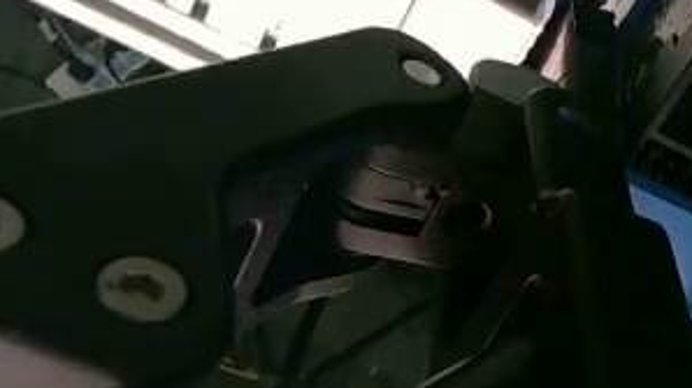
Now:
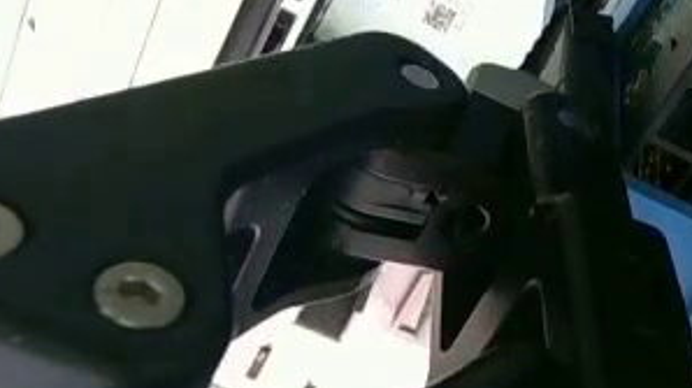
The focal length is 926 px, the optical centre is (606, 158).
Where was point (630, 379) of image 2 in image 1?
on the gripper
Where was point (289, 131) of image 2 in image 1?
on the gripper
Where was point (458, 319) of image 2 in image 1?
on the gripper
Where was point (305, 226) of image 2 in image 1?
on the gripper
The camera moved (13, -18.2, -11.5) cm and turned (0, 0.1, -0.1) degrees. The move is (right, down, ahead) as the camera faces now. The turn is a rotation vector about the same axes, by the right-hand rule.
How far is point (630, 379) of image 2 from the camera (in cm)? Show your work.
Same point in image 1: it moves with the camera, so can't triangulate
Depth by eye ≈ 7.6 cm
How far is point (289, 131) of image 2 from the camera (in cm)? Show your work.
Same point in image 1: it moves with the camera, so can't triangulate
Depth by eye ≈ 9.0 cm
